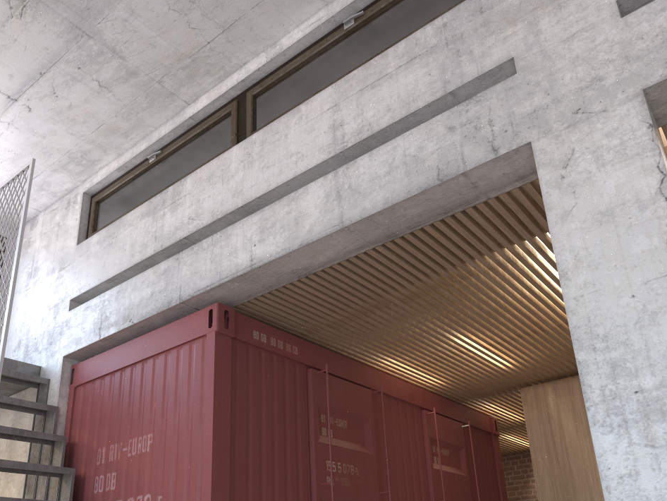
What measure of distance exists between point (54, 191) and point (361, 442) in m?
4.02

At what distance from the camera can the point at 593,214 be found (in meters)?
2.85

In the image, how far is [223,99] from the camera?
5.33 metres

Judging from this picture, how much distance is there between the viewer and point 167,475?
4.16 meters

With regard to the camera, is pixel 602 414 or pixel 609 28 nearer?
pixel 602 414

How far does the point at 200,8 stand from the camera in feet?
15.6

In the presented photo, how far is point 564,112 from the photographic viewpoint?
3156 mm

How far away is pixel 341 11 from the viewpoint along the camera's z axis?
466 centimetres

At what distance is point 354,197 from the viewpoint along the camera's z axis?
386 centimetres

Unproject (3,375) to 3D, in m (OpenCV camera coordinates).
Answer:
(-2.87, 1.08, 5.28)

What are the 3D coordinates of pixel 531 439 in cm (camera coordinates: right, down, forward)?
(214, 202, 644)

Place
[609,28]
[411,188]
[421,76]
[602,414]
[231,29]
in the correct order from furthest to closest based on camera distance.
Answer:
1. [231,29]
2. [421,76]
3. [411,188]
4. [609,28]
5. [602,414]

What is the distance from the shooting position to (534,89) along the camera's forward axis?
3.32 meters

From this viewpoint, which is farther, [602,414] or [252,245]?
[252,245]

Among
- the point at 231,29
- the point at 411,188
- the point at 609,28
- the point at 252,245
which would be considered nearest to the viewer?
the point at 609,28

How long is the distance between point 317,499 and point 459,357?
2.12 metres

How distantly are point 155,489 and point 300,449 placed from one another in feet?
3.68

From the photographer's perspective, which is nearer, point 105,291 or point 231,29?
point 231,29

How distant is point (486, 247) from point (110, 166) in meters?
3.80

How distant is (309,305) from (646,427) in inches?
112

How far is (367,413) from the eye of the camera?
5533mm

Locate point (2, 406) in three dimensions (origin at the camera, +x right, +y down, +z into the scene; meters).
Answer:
(-2.74, 1.29, 5.00)

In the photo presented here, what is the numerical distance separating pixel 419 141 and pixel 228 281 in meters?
1.62
